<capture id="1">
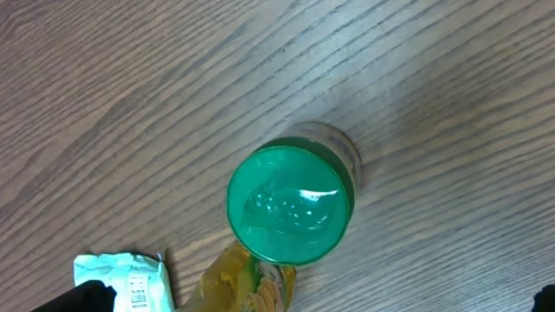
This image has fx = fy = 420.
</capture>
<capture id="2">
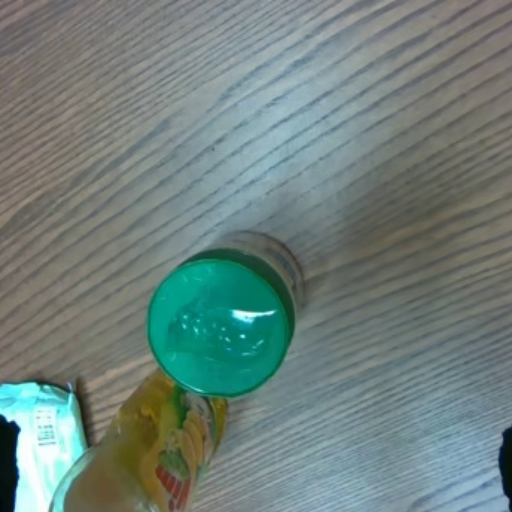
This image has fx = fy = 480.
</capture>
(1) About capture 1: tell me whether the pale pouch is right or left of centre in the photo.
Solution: Left.
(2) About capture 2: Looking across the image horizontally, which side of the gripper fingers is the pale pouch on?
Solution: Left.
